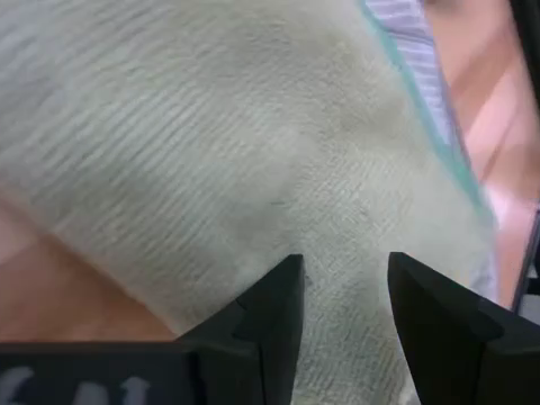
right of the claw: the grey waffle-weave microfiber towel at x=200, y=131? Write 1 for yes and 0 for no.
0

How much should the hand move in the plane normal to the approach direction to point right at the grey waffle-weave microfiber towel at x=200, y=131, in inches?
Left: 1.6 in / up: 1.6 in

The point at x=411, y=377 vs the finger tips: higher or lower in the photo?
Lower

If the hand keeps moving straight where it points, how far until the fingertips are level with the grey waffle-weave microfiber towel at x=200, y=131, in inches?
About 0.3 in

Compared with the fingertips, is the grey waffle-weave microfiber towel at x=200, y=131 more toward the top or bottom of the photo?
Top

